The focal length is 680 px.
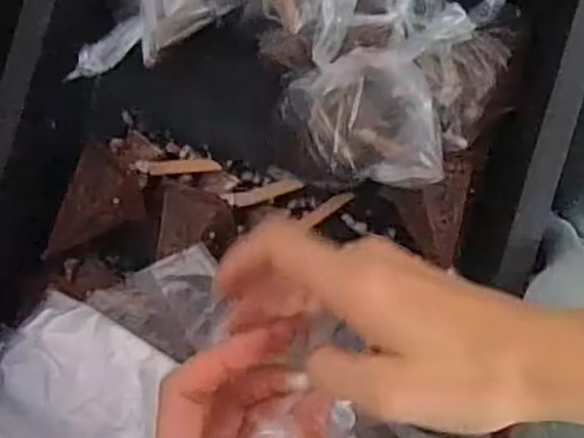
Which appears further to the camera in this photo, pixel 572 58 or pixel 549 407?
pixel 572 58

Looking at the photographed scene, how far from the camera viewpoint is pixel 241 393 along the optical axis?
30.4cm

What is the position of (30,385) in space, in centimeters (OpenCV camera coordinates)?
(-15.2, 9.6, 40.4)

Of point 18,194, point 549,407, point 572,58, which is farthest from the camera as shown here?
point 18,194

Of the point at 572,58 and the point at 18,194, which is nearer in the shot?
the point at 572,58

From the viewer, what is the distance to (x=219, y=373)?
0.915ft

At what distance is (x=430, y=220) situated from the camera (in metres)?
0.406

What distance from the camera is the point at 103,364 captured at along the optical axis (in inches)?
16.14

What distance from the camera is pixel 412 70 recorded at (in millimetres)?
393

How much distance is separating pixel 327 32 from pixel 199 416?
0.742ft

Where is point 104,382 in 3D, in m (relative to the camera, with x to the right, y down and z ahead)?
(-0.110, 0.095, 0.408)

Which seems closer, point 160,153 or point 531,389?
point 531,389

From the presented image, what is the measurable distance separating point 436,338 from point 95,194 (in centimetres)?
24.7

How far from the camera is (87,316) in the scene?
412mm

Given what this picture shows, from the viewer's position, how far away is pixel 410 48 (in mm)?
398

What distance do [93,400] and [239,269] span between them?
0.176 meters

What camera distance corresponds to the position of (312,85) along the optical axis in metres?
0.392

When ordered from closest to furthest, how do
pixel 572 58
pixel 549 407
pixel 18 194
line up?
1. pixel 549 407
2. pixel 572 58
3. pixel 18 194

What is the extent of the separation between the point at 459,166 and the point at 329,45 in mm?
107

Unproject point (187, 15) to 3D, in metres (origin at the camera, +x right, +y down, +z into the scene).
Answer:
(-0.056, -0.110, 0.357)

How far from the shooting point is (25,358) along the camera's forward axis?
0.406 meters

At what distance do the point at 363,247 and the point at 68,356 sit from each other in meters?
0.221
